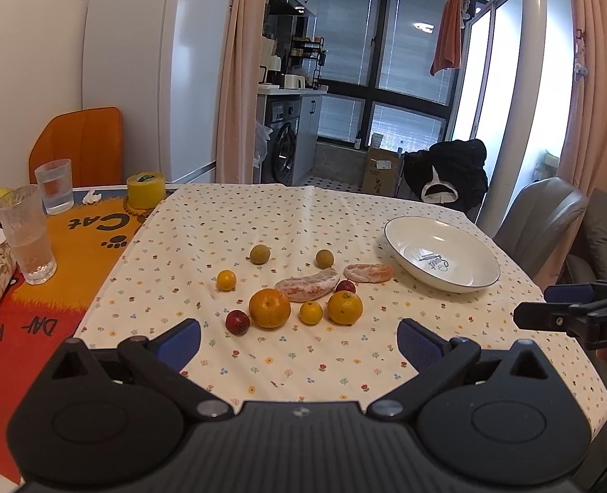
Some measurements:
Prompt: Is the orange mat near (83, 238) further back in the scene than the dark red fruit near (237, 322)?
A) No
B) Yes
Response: B

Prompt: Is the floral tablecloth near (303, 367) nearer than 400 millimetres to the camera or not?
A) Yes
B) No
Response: A

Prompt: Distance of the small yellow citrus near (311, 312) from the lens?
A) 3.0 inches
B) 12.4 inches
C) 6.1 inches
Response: B

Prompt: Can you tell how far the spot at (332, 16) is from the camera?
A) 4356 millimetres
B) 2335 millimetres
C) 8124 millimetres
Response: B

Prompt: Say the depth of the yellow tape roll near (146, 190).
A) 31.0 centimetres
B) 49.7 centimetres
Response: B

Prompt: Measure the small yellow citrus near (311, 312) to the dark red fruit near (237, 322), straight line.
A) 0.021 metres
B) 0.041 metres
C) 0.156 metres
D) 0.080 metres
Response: D

